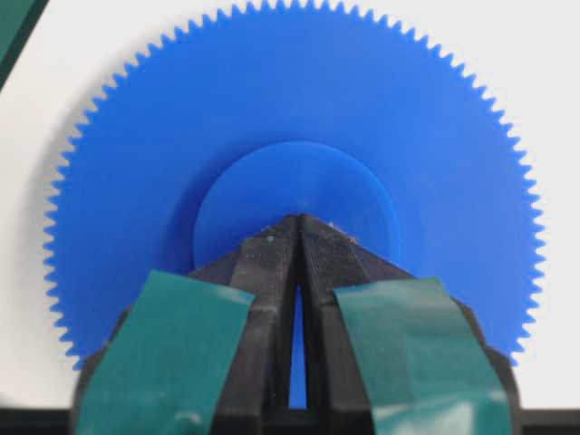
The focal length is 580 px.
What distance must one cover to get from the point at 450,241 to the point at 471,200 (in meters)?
0.01

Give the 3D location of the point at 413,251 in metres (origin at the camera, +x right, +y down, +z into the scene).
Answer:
(0.039, 0.011, 0.167)

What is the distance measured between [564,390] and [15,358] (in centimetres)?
17.2

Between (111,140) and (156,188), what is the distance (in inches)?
0.92

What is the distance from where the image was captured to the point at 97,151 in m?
0.16

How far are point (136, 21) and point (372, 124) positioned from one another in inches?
2.97

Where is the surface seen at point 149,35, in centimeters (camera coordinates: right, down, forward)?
(-3.8, -5.2, 16.8)

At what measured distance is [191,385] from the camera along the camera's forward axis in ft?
0.21

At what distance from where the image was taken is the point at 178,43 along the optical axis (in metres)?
0.16

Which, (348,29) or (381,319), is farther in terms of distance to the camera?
(348,29)

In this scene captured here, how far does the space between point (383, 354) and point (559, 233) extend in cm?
12.6

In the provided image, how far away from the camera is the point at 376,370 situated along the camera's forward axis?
0.07 meters

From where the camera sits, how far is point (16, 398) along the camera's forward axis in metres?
0.18

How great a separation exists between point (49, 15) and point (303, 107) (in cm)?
7.9

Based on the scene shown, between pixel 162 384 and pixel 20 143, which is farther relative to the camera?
pixel 20 143

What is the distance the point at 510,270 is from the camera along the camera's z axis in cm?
16.8

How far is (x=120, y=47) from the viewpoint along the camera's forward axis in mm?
169

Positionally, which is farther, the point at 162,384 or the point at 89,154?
the point at 89,154

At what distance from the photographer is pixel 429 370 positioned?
68 millimetres

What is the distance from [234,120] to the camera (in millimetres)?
169

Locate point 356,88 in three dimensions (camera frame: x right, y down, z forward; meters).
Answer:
(0.022, -0.037, 0.169)
